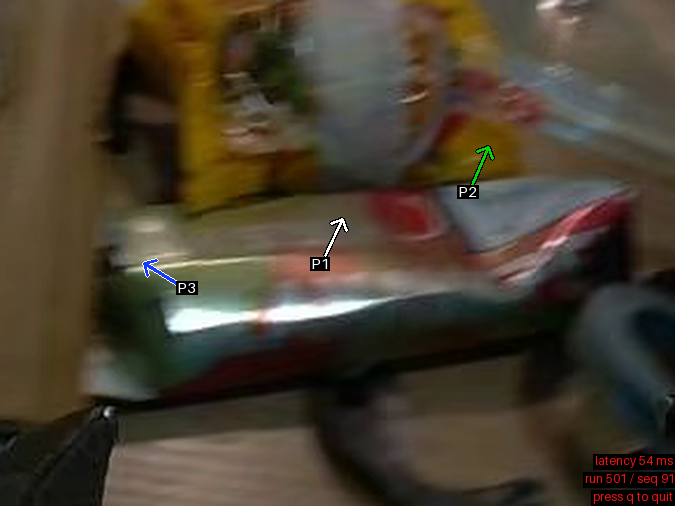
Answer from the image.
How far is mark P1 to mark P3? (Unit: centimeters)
5.4

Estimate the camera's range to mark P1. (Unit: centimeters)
24.8

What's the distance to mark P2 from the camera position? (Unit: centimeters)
26.9

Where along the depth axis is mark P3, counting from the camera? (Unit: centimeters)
22.4

